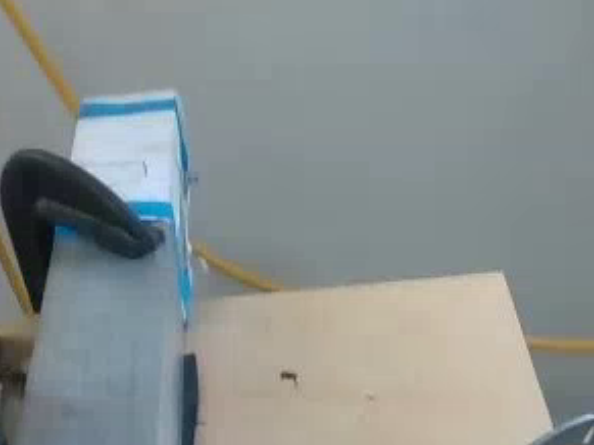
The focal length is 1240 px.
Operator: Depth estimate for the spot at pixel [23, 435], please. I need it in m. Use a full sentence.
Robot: The distance from the camera to the spot at pixel [23, 435] is 0.641 m.
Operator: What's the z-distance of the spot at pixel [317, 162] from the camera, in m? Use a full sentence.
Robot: Relative to the camera, the spot at pixel [317, 162] sits at a depth of 1.425 m.
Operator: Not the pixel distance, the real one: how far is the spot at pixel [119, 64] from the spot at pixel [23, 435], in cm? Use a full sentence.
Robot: Measured point to point, the spot at pixel [119, 64] and the spot at pixel [23, 435] are 76.0 cm apart.
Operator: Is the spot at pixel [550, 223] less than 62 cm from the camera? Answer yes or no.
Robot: No
